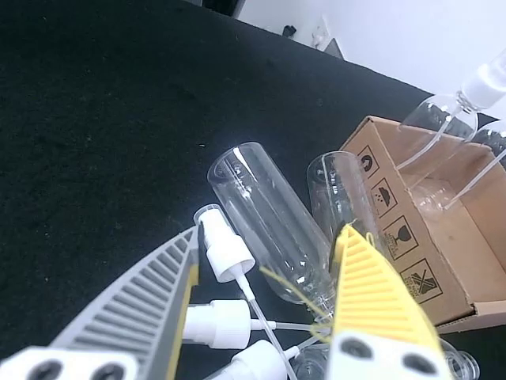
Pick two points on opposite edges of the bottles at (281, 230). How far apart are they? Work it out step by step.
True size ≈ 4.0 cm
Endpoints: (250, 251), (308, 212)
Apparent size = √((308 − 250)² + (251 − 212)²) = 70 px
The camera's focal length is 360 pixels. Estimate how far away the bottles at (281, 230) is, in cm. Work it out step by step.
Depth = focal length × true size / apparent size = 360 × 4.0 / 70 = 20.6 cm
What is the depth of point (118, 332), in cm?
8.6
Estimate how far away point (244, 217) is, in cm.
20.4
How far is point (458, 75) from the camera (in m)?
0.919
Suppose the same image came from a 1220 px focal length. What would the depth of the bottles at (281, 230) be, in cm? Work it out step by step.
Depth = focal length × true size / apparent size = 1220 × 4.0 / 70 = 69.7 cm
